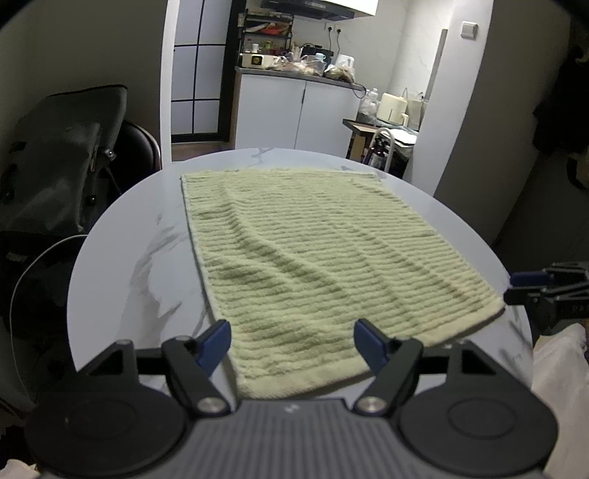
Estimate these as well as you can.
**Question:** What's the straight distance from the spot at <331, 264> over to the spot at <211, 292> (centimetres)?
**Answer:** 12.0

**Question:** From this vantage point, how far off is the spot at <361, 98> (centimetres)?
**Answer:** 191.0

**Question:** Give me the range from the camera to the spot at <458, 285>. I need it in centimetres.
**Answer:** 28.2

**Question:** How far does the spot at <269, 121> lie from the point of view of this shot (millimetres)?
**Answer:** 1905

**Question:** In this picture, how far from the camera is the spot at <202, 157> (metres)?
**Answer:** 0.433

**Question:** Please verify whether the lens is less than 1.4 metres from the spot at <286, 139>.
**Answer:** No

